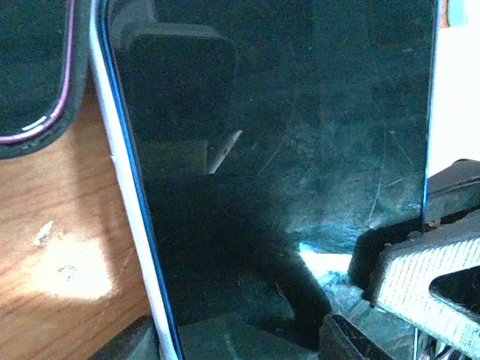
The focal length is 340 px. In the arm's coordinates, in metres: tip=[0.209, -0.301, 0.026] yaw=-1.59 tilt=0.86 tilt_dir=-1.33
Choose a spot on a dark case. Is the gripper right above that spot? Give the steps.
Dark case: pixel (10, 79)
Going straight down, the gripper lands at: (237, 335)
Gap right in the image ≈ -0.045 m
Gap up in the image ≈ 0.064 m
Image right, in the arm's axes = (cos(yaw), sin(yaw)) = (cos(-1.59), sin(-1.59)) = (-0.019, -1.000)
Image up, in the arm's axes = (-sin(yaw), cos(yaw)) = (1.000, -0.019)
Move = gap right · image right + gap up · image up = -0.045 · (-0.019, -1.000) + 0.064 · (1.000, -0.019) = (0.065, 0.044) m
New position = tip + move = (0.209, -0.301) + (0.065, 0.044) = (0.274, -0.257) m
Distance to move = √(0.065² + 0.044²) = 0.078 m
Lined up (within 0.02 m)? 0.078 ≥ 0.02, so no
